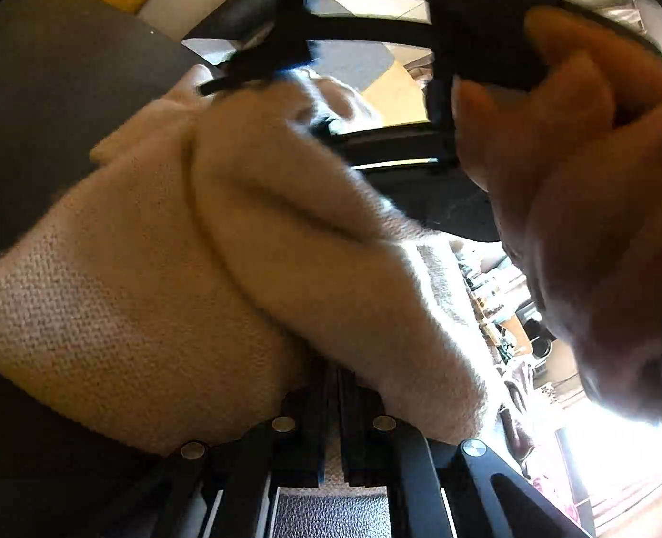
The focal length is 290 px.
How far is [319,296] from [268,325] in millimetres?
21

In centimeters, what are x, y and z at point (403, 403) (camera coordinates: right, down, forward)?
(2.4, 4.3, 8.5)

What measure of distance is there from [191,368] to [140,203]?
64 millimetres

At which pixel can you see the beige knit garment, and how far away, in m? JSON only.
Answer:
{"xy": [151, 282], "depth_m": 0.084}

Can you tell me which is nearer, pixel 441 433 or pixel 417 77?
pixel 441 433

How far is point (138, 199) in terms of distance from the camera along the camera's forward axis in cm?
9.1

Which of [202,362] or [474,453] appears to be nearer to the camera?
[474,453]

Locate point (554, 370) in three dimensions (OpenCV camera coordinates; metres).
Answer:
(2.390, 1.017, 2.310)

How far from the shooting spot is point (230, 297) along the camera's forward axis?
0.094 meters

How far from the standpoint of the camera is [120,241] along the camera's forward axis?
83 millimetres

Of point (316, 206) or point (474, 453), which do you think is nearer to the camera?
point (474, 453)

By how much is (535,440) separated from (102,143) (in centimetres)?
86.6

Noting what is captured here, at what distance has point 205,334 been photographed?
0.085 meters

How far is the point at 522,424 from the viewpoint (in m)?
0.502

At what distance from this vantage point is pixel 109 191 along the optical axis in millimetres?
87

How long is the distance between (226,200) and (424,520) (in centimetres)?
10.8

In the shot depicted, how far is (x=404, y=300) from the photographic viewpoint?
0.087 metres

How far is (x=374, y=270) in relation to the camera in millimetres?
89
